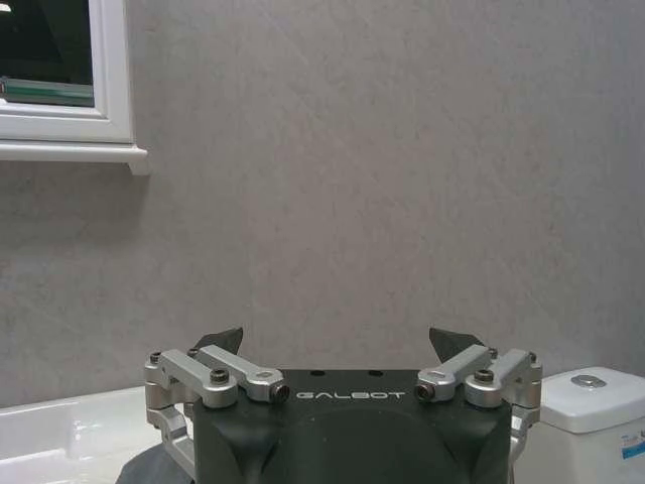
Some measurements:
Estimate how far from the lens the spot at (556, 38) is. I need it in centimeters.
Approximately 107.5 centimeters.

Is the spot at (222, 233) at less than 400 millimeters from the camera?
No.

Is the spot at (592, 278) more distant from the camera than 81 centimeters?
Yes.

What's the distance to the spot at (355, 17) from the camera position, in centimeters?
It's about 85.8 centimeters away.

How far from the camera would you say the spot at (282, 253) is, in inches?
It's about 30.5 inches away.

